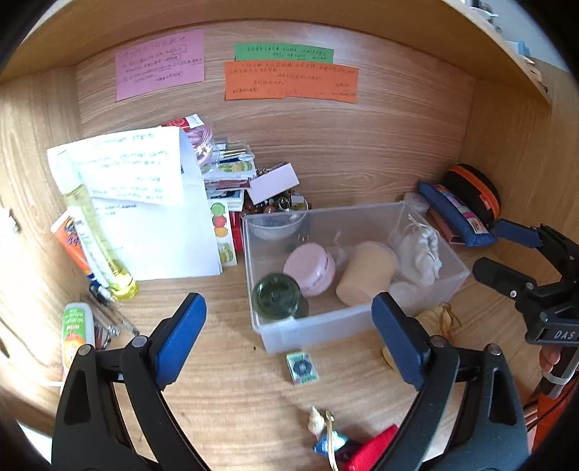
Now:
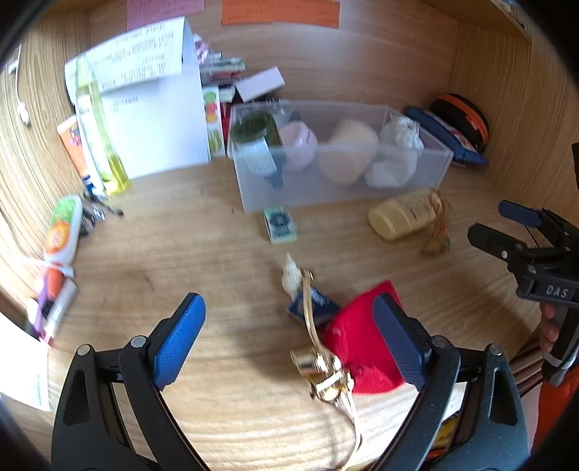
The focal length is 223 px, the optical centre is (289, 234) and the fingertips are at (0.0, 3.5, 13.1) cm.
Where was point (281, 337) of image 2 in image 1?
[310, 465]
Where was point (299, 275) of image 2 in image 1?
[323, 424]
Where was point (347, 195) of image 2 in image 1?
[364, 325]
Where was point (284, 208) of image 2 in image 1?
[305, 353]
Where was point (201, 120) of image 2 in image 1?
[210, 234]
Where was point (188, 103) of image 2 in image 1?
[193, 217]
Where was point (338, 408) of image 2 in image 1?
out of view
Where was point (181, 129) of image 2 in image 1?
[188, 244]
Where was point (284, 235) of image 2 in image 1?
[307, 380]
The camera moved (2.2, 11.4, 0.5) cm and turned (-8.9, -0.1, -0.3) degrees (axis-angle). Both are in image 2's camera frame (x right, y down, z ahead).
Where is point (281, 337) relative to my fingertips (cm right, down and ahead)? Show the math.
Match in image 1: (310, 465)
Lens distortion: too large to triangulate
Estimated depth ~ 14.7 cm
Right of the camera ~ -0.6 cm
Down from the camera ~ 7.3 cm
Offset = (right, down, depth) - fingertips = (-0.6, 7.3, 14.7) - (0.0, 3.5, 13.1) = (-0.6, 3.8, 1.6) cm
Would the fingertips close on that exact spot? no
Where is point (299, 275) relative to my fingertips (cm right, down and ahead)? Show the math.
Match in image 1: (323, 424)
Lens distortion: too large to triangulate
Estimated depth ~ 16.4 cm
Right of the camera = (x - centre x) * depth / focal length = (299 - 289) * 16.4 / 223 = 0.7 cm
Down from the camera = (y - centre y) * depth / focal length = (275 - 234) * 16.4 / 223 = 3.0 cm
Offset = (right, down, depth) - fingertips = (0.7, 3.0, 16.4) - (0.0, 3.5, 13.1) = (0.7, -0.5, 3.3) cm
Would the fingertips close on that exact spot? no
